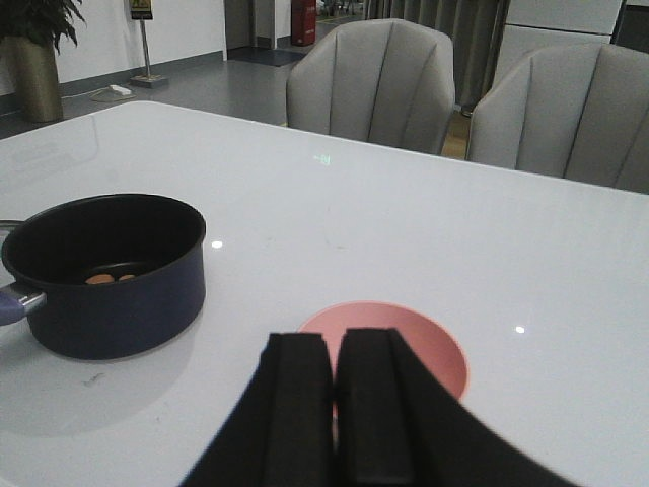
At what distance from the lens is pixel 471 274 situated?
1.923 feet

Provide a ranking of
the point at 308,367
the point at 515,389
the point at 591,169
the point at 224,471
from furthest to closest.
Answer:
the point at 591,169
the point at 515,389
the point at 308,367
the point at 224,471

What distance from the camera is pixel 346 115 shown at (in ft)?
4.64

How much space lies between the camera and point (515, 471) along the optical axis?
0.227 ft

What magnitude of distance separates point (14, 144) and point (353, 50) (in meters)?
0.86

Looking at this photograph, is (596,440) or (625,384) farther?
(625,384)

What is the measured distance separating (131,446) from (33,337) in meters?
0.17

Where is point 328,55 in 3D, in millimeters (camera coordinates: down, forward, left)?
(-481, 1365, -17)

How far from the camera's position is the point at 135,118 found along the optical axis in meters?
1.04

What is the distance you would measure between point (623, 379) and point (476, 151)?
0.82 meters

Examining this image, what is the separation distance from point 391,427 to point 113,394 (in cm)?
38.9

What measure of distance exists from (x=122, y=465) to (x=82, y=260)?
0.24m

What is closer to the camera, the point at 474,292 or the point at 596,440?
the point at 596,440

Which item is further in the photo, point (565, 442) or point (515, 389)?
point (515, 389)

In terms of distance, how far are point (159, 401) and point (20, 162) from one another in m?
0.61

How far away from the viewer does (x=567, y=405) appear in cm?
41.9

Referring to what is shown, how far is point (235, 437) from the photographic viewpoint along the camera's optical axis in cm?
7.8

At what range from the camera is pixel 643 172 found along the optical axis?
1.08 meters

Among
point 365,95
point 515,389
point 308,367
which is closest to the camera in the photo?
point 308,367

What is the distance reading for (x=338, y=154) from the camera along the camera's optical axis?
2.988 feet

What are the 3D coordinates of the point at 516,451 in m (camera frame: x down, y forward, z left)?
(0.032, 0.074, -0.029)

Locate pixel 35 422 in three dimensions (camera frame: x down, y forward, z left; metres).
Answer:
(0.145, 0.384, 0.218)

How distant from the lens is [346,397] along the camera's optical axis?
8.9cm
